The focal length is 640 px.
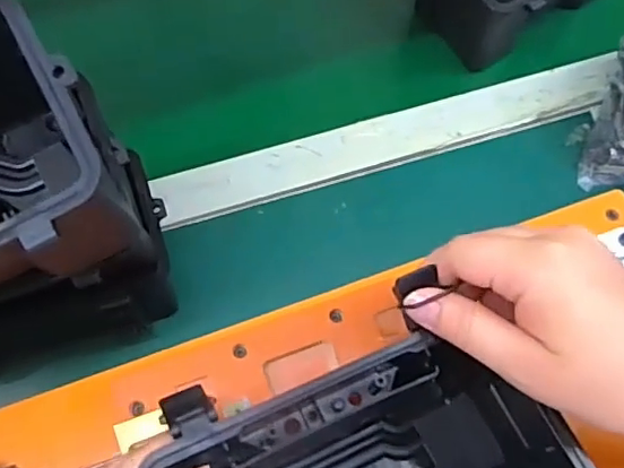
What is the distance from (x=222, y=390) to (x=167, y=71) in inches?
15.27

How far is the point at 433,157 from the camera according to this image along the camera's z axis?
50.2 cm

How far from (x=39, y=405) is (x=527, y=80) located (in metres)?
0.438

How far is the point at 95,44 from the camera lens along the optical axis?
57.0 cm

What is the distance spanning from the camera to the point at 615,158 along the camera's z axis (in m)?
0.483

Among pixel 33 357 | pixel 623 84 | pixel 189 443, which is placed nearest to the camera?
pixel 189 443

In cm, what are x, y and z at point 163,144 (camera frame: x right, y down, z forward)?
(-14.6, -8.5, 62.8)

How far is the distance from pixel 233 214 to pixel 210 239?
2.5cm

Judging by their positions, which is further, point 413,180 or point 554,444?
point 413,180

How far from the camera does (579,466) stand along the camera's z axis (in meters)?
0.262

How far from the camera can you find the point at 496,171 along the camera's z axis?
19.98 inches

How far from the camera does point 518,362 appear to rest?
0.254m

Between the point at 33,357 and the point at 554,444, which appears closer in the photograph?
the point at 554,444

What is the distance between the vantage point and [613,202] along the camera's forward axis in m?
0.406

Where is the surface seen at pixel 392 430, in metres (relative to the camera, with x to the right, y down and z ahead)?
(0.043, 0.105, 0.332)

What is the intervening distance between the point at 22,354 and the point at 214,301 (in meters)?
0.133

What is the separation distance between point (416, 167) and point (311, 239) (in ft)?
0.329

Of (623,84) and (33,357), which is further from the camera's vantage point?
(623,84)

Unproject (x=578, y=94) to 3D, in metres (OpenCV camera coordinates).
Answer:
(0.212, -0.109, 0.523)

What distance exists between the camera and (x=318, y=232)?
48.1 cm

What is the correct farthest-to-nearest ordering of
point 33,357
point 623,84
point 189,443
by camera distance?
point 623,84 > point 33,357 > point 189,443

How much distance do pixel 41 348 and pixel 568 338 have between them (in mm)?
317

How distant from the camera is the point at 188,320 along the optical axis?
17.88 inches
